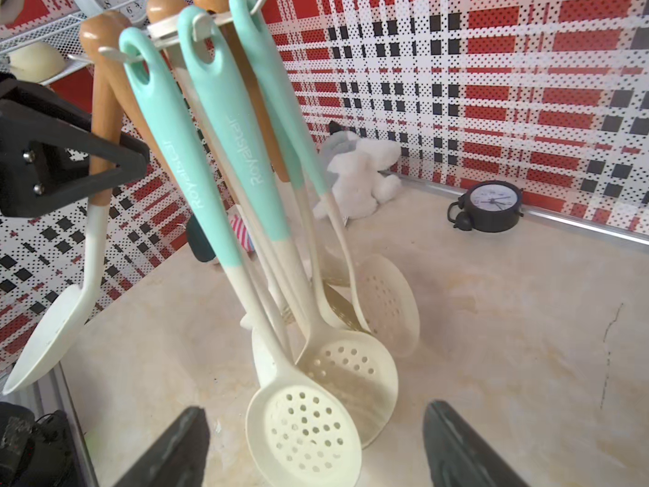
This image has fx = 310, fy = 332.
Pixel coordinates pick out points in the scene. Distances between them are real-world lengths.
Please give distance of the point at (58, 54) from the point at (84, 30). -> roughly 48 cm
Could you figure out which of the point at (142, 229) and the point at (398, 247) is farther away? -> the point at (142, 229)
Estimate the true distance between the point at (120, 283) and the point at (398, 247). -> roughly 65 cm
how much deeper in the frame is the point at (120, 283) than the point at (523, 321) -> roughly 29 cm
In this picture, how far from the camera is the point at (58, 54)? -> roughly 46 cm
What is the depth value of the point at (84, 30)? -> roughly 14 cm
Depth reading at the point at (5, 473)? -> roughly 34 cm
